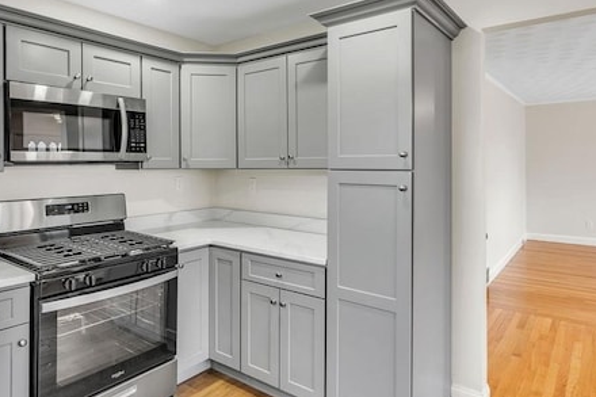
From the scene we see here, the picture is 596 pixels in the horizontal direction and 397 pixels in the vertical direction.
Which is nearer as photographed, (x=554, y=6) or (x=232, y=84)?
(x=554, y=6)

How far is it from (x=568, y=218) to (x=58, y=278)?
815 cm

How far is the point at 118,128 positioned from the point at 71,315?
119cm

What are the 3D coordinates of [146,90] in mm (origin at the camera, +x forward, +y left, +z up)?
(2940, 1090, 784)

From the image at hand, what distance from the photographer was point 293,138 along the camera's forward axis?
2887 millimetres

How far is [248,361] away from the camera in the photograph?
9.12 feet

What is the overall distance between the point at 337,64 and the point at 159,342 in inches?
77.2

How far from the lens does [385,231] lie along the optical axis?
2162mm

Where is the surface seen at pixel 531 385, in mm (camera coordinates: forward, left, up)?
(2955, -1561, -1239)

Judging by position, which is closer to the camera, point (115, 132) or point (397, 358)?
point (397, 358)

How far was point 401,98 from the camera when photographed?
2048mm

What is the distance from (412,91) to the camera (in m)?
2.02

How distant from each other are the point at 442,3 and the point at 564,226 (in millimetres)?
7040

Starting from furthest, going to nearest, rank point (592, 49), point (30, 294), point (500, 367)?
point (592, 49) → point (500, 367) → point (30, 294)

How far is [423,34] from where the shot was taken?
2101 mm

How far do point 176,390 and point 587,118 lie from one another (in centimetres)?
775

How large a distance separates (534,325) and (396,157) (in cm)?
288

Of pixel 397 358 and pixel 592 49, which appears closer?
pixel 397 358

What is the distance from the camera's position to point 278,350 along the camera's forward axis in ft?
8.63

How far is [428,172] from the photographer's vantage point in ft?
7.28

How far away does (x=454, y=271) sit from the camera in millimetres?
2619

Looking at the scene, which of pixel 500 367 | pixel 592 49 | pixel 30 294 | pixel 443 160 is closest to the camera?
pixel 30 294

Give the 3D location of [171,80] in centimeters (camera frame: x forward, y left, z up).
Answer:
(309, 96, 90)
